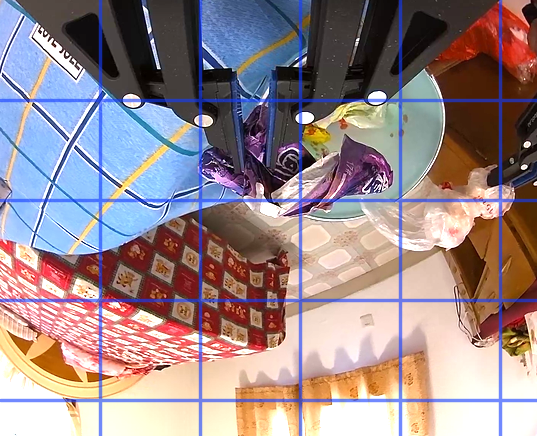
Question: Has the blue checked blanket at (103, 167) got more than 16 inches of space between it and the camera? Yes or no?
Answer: No

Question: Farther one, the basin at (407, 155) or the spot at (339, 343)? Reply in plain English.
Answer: As for the basin at (407, 155) and the spot at (339, 343), the farther away is the spot at (339, 343).

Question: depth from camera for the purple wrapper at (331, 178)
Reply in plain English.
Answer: Looking through the camera, the purple wrapper at (331, 178) is about 5.5 inches away.

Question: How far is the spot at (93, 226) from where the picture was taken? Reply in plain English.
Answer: The spot at (93, 226) appears at a camera distance of 10.0 inches.

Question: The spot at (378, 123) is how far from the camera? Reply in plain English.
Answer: The distance from the camera to the spot at (378, 123) is 12.3 inches.

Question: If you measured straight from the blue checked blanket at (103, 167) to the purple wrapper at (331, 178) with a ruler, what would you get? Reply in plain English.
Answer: The segment joining the blue checked blanket at (103, 167) and the purple wrapper at (331, 178) has a length of 8.5 inches.

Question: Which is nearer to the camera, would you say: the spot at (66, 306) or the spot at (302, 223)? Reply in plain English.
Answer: Comparing how far the spot at (66, 306) and the spot at (302, 223) are from the camera, the nearer is the spot at (66, 306).

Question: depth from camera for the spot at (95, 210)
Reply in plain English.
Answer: Relative to the camera, the spot at (95, 210) sits at a depth of 9.2 inches.

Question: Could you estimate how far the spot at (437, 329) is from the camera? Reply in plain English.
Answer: The range from the camera to the spot at (437, 329) is 41.7 inches.

